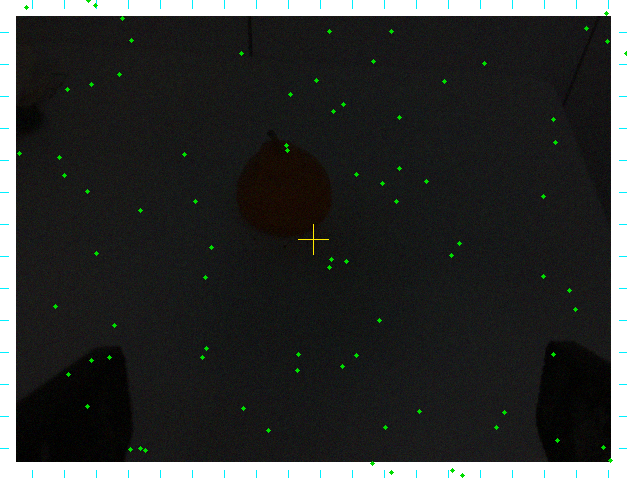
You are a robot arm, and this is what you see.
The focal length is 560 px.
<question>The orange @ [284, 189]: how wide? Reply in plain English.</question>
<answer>0.081 m or so.</answer>
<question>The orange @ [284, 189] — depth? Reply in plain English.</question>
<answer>0.458 m from the camera.</answer>
